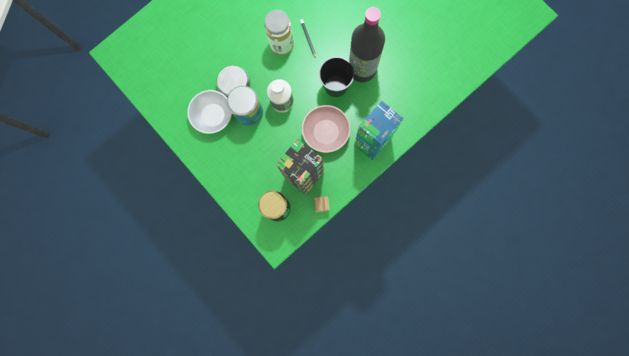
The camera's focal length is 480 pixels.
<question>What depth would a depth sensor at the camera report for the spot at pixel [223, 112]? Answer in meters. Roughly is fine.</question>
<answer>1.3 m.</answer>
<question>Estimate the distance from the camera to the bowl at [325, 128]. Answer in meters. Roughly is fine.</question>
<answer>1.2 m.</answer>
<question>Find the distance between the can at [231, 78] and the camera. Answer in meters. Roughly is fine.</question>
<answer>1.2 m.</answer>
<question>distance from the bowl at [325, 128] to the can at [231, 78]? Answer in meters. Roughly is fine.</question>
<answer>0.3 m.</answer>
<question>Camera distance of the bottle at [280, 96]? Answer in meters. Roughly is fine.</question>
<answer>1.2 m.</answer>
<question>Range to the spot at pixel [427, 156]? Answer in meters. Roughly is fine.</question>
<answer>1.9 m.</answer>
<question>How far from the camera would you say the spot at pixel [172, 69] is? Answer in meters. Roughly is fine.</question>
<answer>1.3 m.</answer>
